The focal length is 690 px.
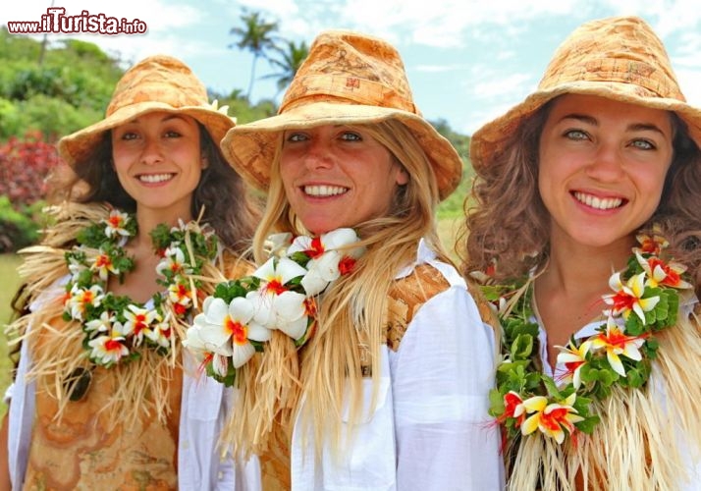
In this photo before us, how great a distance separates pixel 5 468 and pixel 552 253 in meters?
2.52

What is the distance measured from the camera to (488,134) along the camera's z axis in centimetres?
233

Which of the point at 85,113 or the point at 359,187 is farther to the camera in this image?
the point at 85,113

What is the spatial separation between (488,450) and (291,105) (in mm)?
1168

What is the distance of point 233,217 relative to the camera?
3.16 metres

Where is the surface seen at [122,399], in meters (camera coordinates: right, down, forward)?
(-0.90, 0.60, 2.71)

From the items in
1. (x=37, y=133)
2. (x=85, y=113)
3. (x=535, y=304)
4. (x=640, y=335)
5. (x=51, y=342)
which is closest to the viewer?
(x=640, y=335)

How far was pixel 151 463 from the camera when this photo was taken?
8.78ft

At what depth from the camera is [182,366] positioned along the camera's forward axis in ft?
8.88

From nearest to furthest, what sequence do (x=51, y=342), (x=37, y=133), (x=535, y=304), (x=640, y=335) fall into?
(x=640, y=335), (x=535, y=304), (x=51, y=342), (x=37, y=133)

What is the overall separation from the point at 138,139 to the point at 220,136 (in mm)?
356

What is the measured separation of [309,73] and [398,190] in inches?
18.1

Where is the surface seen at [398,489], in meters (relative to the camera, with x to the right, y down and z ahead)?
(0.12, 0.62, 1.76)

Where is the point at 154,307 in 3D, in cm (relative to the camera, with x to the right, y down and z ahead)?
(-80, 25, 281)

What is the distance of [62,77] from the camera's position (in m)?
20.8

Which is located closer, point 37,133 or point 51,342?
point 51,342

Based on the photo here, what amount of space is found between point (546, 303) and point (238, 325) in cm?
101

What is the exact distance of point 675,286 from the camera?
1940 mm

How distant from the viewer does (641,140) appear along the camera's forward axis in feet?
6.64

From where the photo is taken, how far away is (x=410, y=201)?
2.14 metres

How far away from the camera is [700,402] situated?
1771 millimetres

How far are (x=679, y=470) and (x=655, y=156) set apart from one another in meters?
0.87

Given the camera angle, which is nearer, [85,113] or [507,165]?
[507,165]
